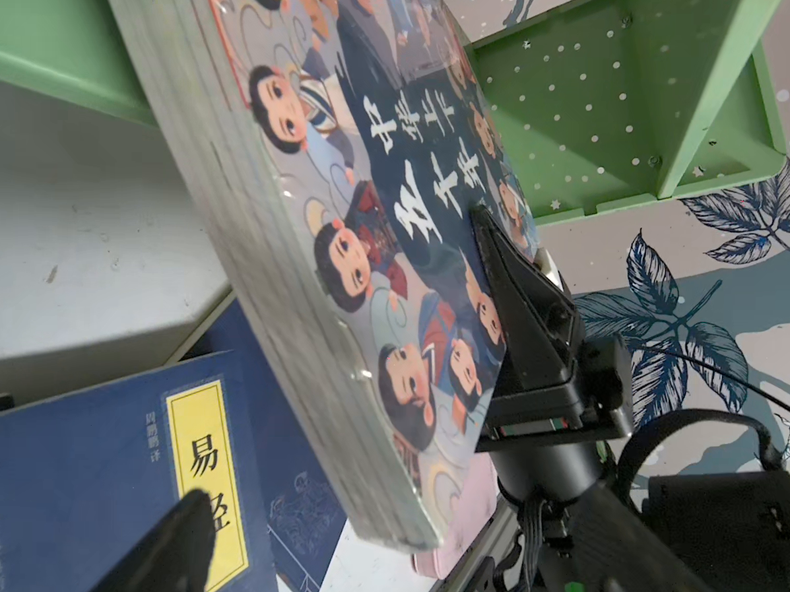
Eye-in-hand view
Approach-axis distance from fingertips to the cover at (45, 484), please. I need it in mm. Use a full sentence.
Along the tool axis, the cover at (45, 484) sits beyond the tool tip by 52 millimetres.
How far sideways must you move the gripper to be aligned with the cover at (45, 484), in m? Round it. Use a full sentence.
To line the gripper up with the cover at (45, 484), it needs to move 0.13 metres to the left.
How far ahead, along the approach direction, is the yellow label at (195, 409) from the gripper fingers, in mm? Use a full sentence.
The forward offset of the yellow label at (195, 409) from the gripper's fingertips along the gripper's axis is 107 millimetres.
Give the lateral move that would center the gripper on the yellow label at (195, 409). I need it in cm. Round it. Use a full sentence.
The left/right displacement of the yellow label at (195, 409) relative to the tool tip is 10 centimetres to the left.
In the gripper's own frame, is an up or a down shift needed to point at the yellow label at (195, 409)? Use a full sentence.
In the end effector's frame, pointing straight at the yellow label at (195, 409) requires the gripper to move down.
